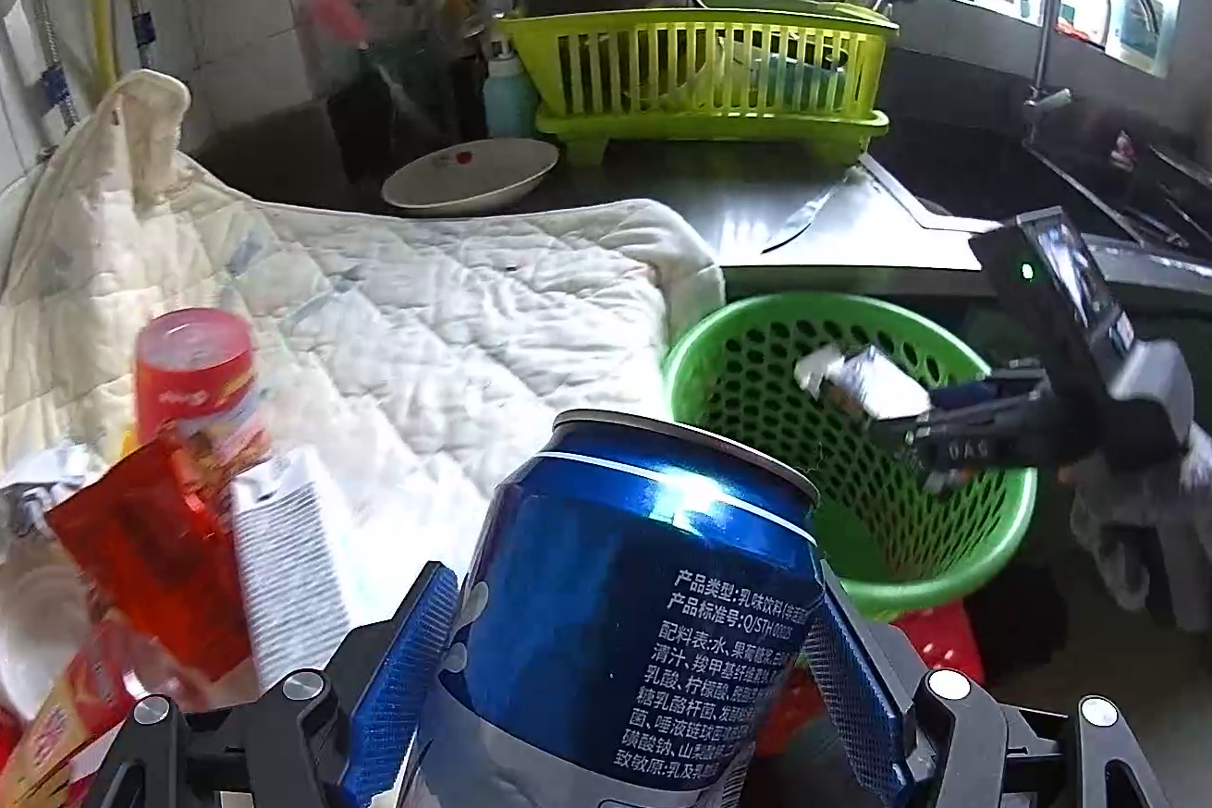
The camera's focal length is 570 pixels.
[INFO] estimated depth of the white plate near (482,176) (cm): 56.7
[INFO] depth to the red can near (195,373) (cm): 17.1
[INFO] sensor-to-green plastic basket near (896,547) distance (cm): 49.4
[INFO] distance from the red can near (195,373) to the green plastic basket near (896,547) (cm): 54.9
